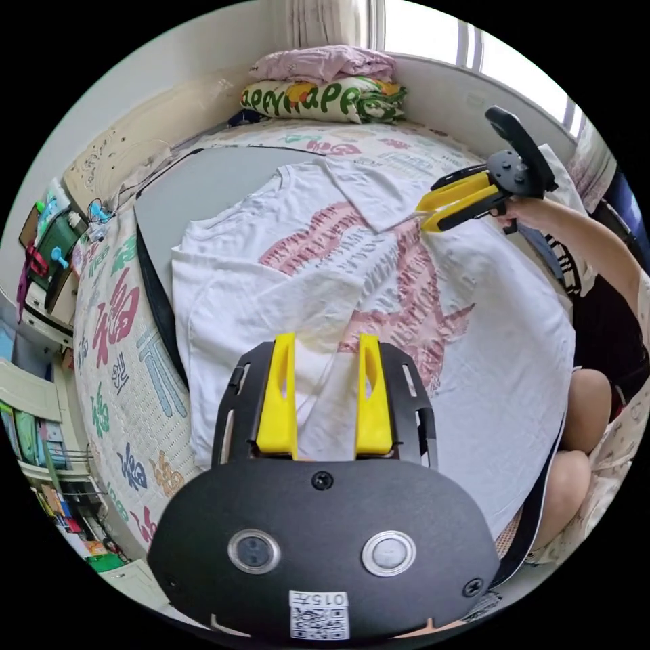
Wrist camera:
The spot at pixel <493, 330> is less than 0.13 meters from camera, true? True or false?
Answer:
false
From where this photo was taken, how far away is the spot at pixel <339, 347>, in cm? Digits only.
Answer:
24.7
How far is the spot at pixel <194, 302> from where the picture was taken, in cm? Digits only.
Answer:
27.0
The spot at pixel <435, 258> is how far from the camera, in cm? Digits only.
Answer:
30.2
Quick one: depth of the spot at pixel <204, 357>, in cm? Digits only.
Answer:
24.0
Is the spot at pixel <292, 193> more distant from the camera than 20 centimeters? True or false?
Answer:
true
